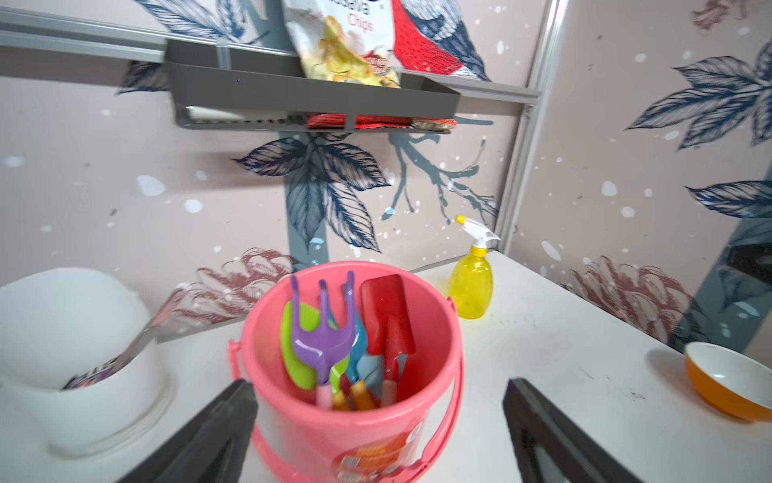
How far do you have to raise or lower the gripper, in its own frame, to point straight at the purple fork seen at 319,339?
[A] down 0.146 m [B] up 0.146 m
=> [A] down 0.146 m
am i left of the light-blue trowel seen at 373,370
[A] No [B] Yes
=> [A] No
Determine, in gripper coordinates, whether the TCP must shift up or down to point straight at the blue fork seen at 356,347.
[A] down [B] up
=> [A] down
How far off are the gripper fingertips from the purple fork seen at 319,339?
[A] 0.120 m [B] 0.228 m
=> [B] 0.228 m
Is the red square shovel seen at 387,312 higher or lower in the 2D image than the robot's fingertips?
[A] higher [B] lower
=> [A] higher
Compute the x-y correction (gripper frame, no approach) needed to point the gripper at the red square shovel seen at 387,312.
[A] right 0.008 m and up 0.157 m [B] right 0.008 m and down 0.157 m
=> [B] right 0.008 m and down 0.157 m
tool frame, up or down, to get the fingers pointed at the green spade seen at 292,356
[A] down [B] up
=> [A] down
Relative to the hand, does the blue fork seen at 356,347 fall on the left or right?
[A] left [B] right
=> [A] left
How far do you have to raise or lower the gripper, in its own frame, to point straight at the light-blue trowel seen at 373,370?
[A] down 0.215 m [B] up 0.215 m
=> [A] down 0.215 m
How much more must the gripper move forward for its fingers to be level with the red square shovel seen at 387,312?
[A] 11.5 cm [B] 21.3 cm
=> [B] 21.3 cm
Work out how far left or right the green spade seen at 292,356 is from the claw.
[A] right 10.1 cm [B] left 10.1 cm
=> [B] left 10.1 cm
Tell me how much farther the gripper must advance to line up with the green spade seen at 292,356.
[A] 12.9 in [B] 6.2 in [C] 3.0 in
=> [B] 6.2 in
